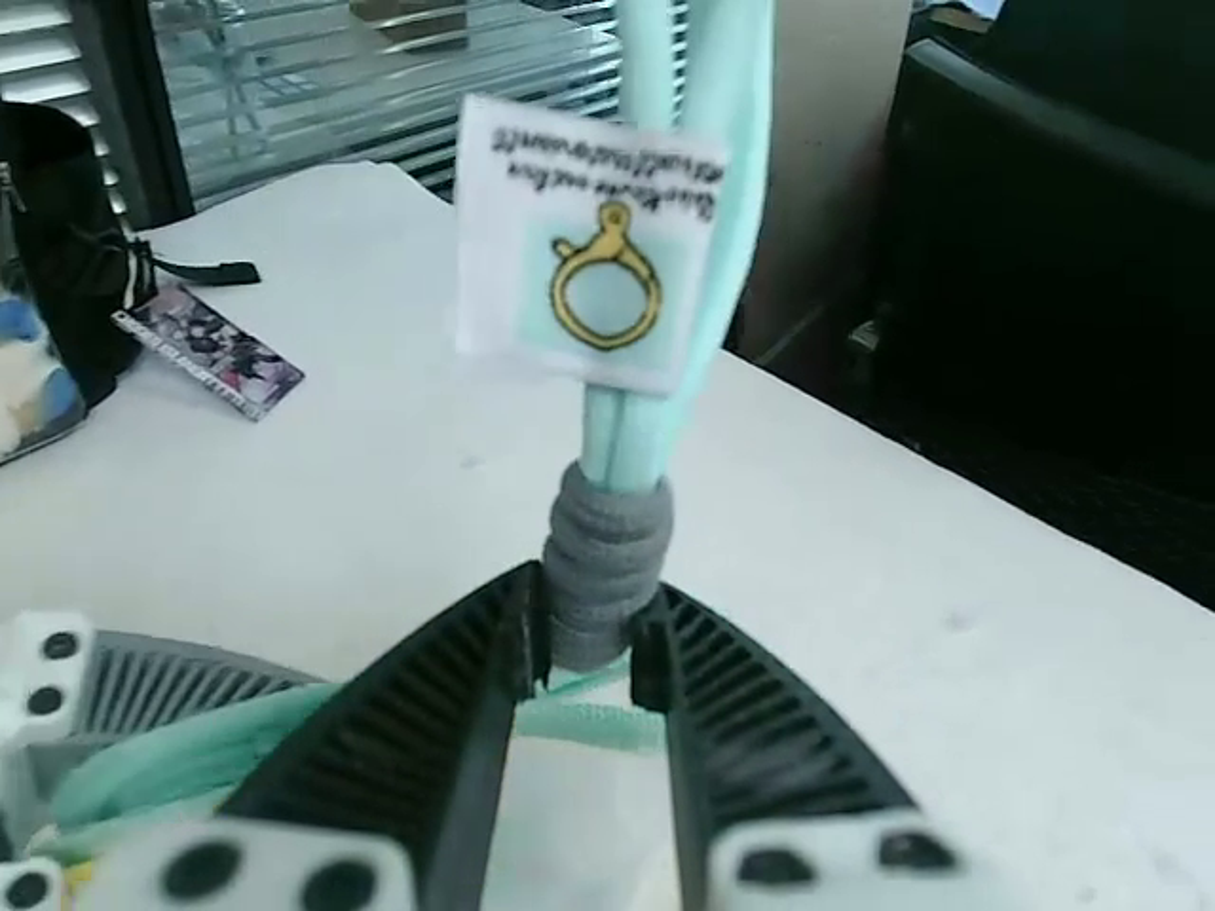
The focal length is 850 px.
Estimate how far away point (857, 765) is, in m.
0.092
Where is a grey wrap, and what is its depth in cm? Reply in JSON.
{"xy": [610, 539], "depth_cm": 12.2}
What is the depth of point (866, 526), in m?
0.477
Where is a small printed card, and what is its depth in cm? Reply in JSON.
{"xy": [589, 217], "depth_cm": 9.9}
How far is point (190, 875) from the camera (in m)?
0.072
